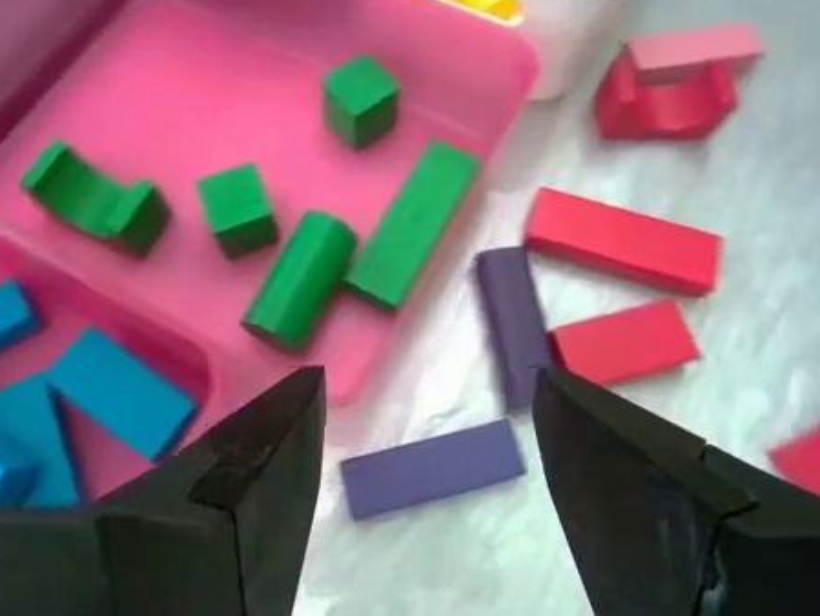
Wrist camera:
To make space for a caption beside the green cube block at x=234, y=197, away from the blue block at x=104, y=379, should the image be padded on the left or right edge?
right
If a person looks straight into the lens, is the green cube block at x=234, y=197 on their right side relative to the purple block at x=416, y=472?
yes
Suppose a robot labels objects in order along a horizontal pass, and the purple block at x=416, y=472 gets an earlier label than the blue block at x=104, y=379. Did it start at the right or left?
right
